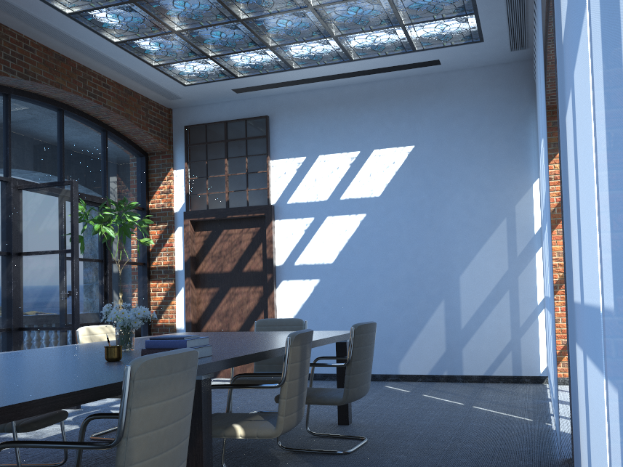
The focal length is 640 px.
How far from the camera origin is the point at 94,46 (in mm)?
7354

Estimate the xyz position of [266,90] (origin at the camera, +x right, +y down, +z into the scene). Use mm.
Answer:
(-621, -1968, 9017)

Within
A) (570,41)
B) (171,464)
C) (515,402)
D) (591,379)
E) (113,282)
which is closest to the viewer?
(591,379)

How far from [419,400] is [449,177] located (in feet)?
9.91

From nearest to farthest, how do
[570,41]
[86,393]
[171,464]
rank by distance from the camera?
[570,41] < [86,393] < [171,464]

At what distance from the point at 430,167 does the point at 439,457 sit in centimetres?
480

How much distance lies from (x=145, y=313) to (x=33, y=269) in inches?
148

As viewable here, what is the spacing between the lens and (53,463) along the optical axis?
14.1ft

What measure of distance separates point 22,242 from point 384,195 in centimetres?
446

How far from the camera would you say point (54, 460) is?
453cm

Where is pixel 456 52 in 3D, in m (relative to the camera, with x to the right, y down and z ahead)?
(1.74, -2.16, 7.83)

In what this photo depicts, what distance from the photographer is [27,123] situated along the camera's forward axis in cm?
757

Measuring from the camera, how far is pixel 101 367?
9.63 ft

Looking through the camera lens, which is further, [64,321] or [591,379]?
[64,321]

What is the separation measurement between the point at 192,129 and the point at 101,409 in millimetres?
4450

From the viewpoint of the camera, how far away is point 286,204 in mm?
9031

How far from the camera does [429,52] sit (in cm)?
780

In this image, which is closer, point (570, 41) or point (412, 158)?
point (570, 41)

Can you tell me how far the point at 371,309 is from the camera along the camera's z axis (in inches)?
335

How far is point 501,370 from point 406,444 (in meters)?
3.60

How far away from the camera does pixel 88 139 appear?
8.60 metres

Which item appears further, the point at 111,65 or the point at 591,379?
the point at 111,65

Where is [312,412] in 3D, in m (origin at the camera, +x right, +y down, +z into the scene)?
(0.01, 1.75, 6.20)
